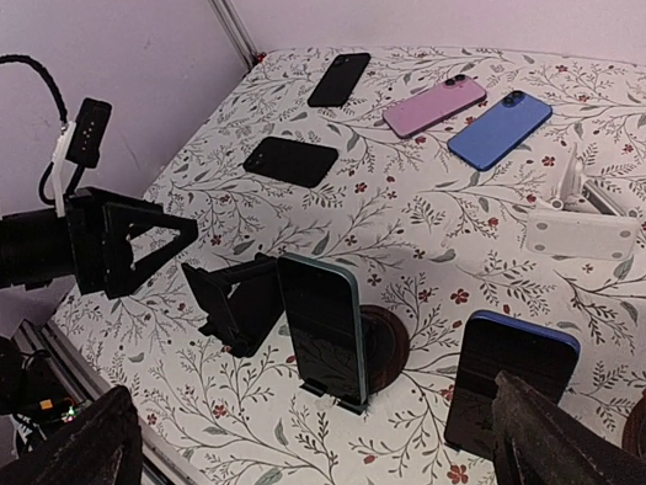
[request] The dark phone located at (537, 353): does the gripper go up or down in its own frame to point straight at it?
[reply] down
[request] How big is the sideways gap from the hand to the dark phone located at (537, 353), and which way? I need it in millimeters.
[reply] 126 to the right
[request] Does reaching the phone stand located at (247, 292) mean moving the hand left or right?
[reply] left
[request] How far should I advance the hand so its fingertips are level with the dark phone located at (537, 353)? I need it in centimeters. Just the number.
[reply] 8.2
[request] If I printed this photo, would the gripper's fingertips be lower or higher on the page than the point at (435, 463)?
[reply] higher
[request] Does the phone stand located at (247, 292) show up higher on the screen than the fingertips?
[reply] yes
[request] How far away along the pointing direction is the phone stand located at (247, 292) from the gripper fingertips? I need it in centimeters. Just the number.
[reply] 28.0
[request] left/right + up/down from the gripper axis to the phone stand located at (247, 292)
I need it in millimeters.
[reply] 65 to the left, 183 down
